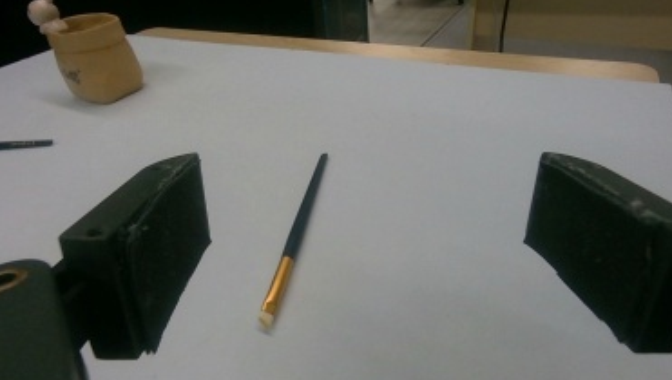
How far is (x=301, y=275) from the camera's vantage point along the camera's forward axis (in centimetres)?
21.6

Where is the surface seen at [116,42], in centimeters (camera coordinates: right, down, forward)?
(-22.8, -15.4, 40.7)

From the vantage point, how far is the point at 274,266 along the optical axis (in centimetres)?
22.3

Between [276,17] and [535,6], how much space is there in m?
0.942

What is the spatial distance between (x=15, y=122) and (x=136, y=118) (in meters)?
0.139

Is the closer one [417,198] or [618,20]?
[417,198]

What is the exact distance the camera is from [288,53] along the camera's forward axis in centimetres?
50.1

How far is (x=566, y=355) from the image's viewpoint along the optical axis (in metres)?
0.163

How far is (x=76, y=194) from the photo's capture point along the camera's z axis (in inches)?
11.75

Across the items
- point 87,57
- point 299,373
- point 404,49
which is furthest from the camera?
point 404,49

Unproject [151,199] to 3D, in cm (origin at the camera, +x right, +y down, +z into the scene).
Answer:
(-3.6, 0.2, 7.6)

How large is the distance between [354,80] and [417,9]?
308.7cm

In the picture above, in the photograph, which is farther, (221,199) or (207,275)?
(221,199)

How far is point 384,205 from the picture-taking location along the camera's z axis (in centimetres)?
25.3

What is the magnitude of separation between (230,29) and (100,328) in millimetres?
1612

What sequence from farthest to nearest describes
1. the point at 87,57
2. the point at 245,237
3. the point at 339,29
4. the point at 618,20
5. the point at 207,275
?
1. the point at 339,29
2. the point at 618,20
3. the point at 87,57
4. the point at 245,237
5. the point at 207,275

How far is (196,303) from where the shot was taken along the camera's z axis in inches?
8.23

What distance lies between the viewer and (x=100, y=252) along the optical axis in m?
0.064

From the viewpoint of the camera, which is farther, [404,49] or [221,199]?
[404,49]

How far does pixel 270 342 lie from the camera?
0.186 metres

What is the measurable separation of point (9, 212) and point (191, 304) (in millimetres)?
186

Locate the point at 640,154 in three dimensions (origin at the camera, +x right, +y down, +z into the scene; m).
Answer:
(0.207, -0.024, 0.262)

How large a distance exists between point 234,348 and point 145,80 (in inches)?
15.65
